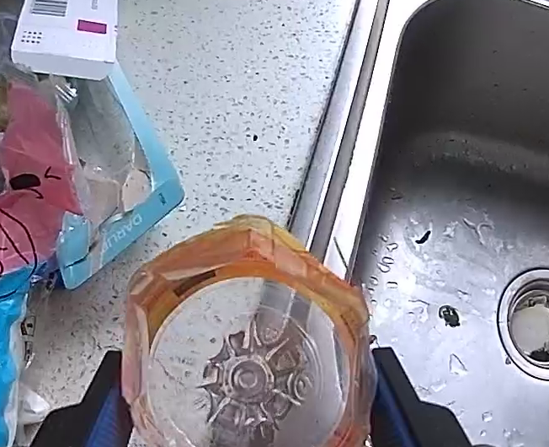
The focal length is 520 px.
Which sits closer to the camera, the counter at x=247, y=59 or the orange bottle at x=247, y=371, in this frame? the orange bottle
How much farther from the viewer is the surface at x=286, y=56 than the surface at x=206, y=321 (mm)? 200 millimeters
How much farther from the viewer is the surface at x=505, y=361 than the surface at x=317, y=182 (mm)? 148 millimeters
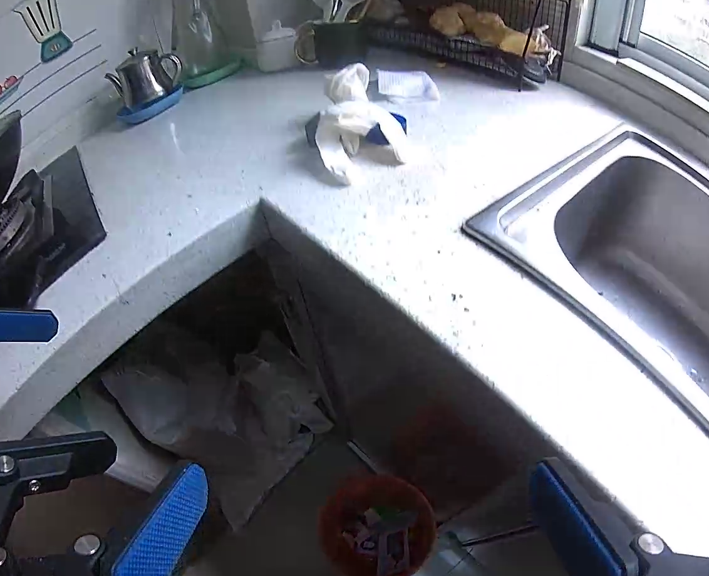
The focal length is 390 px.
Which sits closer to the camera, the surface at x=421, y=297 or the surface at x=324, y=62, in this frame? the surface at x=421, y=297
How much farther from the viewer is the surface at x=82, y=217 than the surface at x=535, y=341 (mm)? 146 millimeters
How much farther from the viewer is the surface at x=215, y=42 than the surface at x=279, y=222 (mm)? 242 millimeters
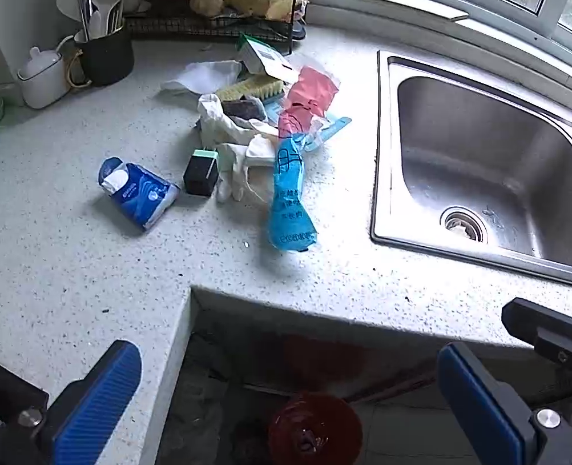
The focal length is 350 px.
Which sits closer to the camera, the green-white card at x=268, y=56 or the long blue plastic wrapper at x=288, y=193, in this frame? the long blue plastic wrapper
